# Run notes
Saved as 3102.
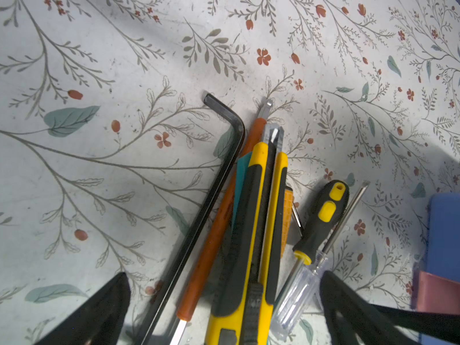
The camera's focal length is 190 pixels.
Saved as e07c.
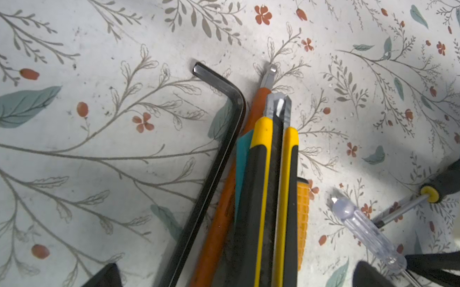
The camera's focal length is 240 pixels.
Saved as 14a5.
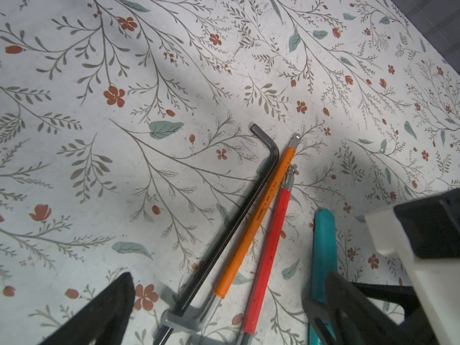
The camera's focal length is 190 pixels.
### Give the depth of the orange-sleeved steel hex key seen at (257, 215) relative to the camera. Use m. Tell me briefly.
Roughly 0.191 m.

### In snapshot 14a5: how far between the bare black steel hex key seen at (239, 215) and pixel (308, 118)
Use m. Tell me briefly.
I get 0.149 m.

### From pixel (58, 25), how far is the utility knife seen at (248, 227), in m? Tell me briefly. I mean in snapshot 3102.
Roughly 0.183 m in a straight line.

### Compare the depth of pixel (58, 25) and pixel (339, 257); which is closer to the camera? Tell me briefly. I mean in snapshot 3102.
Pretty sure it's pixel (58, 25).

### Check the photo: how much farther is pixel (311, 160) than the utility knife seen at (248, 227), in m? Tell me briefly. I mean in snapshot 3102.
0.074 m, approximately.

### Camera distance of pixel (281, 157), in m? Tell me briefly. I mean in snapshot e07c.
That's 0.142 m.

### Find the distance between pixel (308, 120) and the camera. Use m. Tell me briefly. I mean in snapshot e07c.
The depth is 0.191 m.

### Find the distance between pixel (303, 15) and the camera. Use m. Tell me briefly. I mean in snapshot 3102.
The depth is 0.215 m.

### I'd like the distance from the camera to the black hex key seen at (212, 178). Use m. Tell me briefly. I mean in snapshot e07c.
The black hex key seen at (212, 178) sits about 0.155 m away.

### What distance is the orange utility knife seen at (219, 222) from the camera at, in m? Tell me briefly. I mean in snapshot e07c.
Approximately 0.150 m.

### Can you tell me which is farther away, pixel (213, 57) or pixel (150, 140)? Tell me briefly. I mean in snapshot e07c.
Probably pixel (213, 57).

